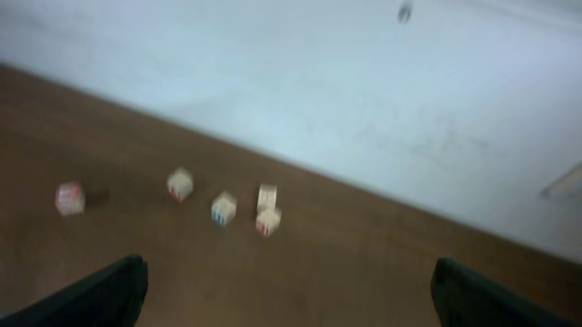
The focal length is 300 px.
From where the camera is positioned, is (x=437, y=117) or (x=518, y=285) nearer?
(x=437, y=117)

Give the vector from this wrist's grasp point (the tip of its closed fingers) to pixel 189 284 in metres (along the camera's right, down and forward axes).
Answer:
(-0.144, 0.144, 0.333)

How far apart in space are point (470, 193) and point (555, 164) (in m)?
0.131

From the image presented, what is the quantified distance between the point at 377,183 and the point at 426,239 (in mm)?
140

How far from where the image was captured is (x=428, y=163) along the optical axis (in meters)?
0.533

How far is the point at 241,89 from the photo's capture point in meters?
0.541

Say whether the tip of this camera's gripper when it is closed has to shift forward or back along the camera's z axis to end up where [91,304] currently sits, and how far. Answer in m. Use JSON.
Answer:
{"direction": "back", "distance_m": 0.026}

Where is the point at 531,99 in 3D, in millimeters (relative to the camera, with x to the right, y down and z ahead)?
(342, -89, 411)

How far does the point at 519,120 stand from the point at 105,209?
2.174 ft

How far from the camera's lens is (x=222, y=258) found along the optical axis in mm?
463

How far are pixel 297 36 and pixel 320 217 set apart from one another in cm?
31.4

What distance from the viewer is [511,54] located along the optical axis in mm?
382

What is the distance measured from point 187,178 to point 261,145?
173mm

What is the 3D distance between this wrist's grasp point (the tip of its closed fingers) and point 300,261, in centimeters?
41.1

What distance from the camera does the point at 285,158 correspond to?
0.630 metres

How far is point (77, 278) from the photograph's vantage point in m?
0.406

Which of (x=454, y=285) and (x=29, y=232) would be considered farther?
(x=29, y=232)

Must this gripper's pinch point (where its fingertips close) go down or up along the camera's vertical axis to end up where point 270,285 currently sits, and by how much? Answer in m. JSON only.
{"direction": "down", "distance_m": 0.153}

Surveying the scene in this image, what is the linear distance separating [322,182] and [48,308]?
563 millimetres

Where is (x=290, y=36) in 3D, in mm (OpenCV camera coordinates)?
(3, -192, 449)

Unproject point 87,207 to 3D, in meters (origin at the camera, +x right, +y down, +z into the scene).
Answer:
(-0.327, 0.074, 0.478)

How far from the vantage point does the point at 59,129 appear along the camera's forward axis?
0.575 m

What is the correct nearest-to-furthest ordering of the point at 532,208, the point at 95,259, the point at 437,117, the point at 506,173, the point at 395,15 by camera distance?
the point at 395,15, the point at 95,259, the point at 437,117, the point at 506,173, the point at 532,208

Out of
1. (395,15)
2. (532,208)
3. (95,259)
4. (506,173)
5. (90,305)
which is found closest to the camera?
(90,305)

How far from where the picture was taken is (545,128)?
1.419ft

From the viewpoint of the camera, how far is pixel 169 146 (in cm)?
59.9

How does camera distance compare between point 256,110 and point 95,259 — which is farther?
point 256,110
